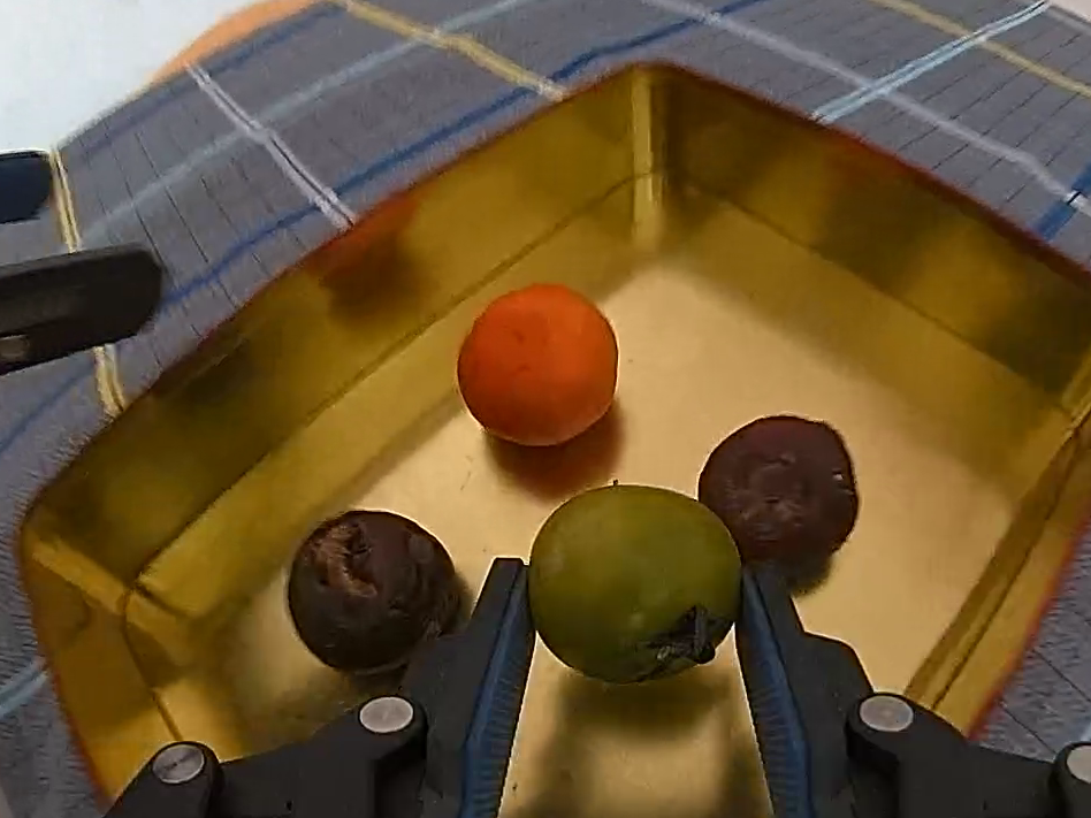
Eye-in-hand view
Question: Reading the scene right to left like a line of text, which comes first, the dark brown fruit located at (373, 586) or the green fruit located at (635, 571)?
Answer: The green fruit.

Question: If one sentence says the dark brown fruit located at (373, 586) is not left of centre and another says the dark brown fruit located at (373, 586) is not right of centre, which sentence is wrong, the first or the second?
Answer: The first.

